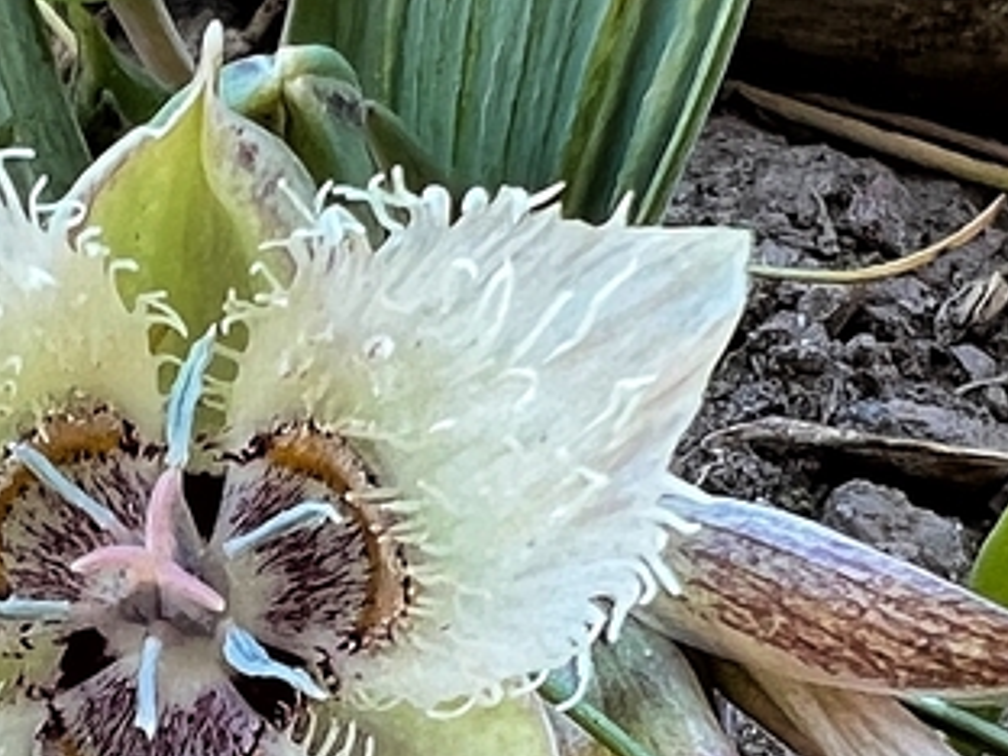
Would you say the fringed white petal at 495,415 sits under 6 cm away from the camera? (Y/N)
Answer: N
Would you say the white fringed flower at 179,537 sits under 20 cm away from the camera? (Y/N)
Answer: Y
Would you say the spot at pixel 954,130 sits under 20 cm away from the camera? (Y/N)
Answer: Y
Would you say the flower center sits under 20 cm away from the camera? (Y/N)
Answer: Y
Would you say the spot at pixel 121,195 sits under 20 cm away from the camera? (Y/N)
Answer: Y
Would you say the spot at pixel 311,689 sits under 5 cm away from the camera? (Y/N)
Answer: N
